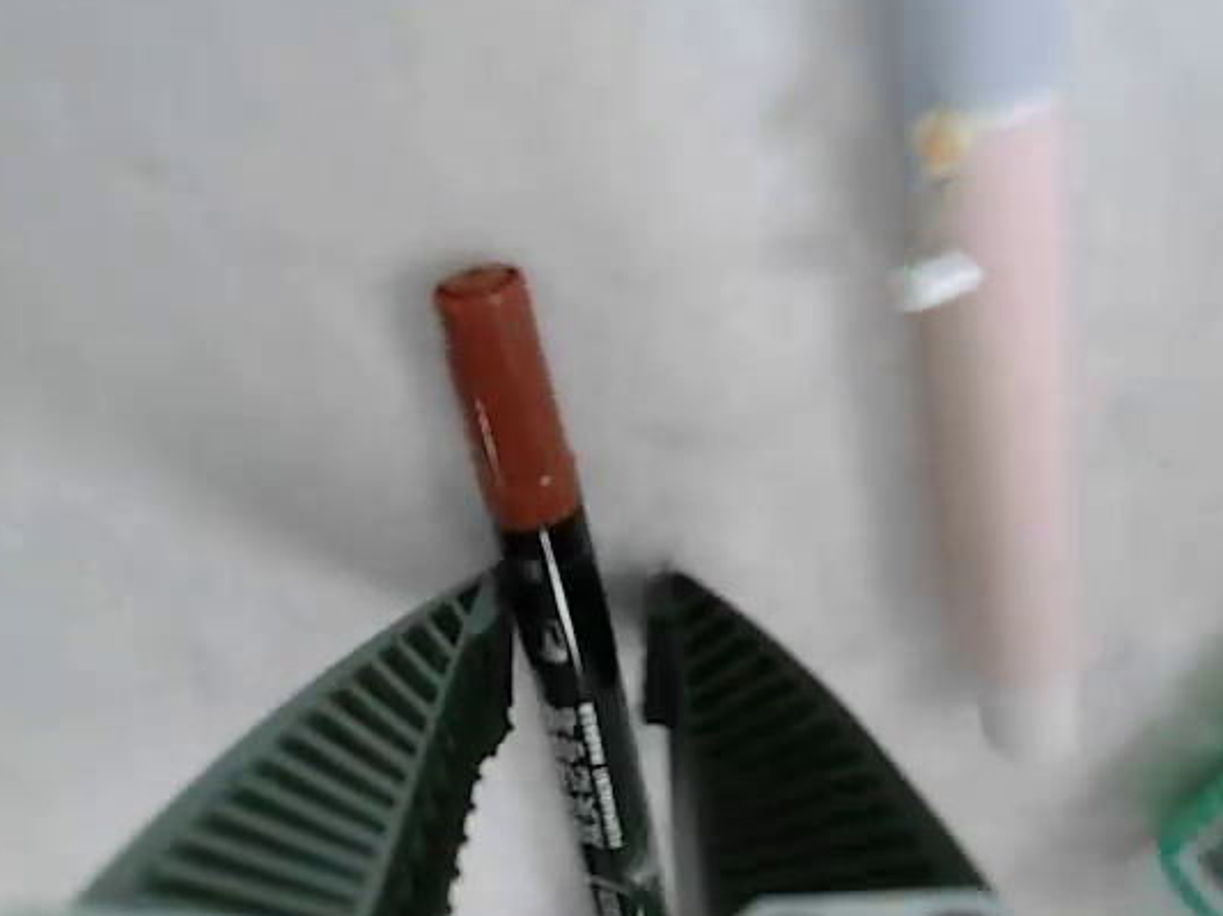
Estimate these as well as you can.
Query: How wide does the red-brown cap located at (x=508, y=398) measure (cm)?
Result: 1.1 centimeters
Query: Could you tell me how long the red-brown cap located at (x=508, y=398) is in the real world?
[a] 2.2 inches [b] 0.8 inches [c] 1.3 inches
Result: c
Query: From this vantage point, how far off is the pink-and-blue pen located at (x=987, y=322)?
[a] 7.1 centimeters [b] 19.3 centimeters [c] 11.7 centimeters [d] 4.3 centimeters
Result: c
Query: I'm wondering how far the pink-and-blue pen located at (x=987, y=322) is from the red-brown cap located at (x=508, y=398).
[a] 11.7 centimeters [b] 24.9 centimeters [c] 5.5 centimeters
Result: c
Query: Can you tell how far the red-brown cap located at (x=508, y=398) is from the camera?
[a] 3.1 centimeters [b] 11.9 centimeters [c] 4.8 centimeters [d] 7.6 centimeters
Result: b
